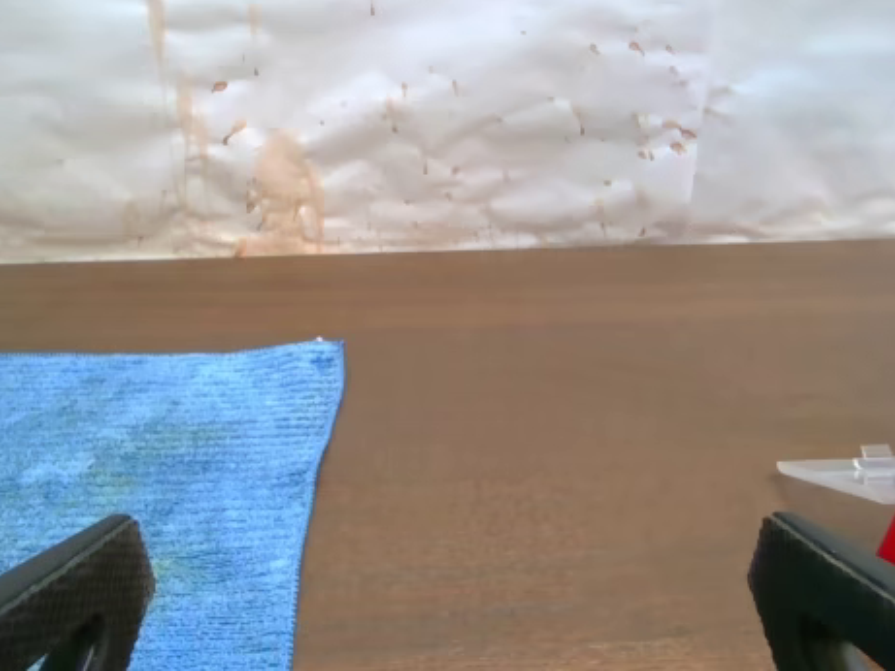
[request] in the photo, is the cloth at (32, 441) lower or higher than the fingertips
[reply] In the photo, the cloth at (32, 441) appears higher than the fingertips.
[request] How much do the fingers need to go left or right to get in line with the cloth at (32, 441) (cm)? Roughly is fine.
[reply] Lining my fingers up with the cloth takes a sideways move of 26 centimeters left.
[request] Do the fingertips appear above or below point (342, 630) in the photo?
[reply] In the photo, the fingertips are above point (342, 630).
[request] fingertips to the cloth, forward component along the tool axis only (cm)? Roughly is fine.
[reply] The forward offset of the cloth from the gripper's fingertips along the tool axis is 22 centimeters.
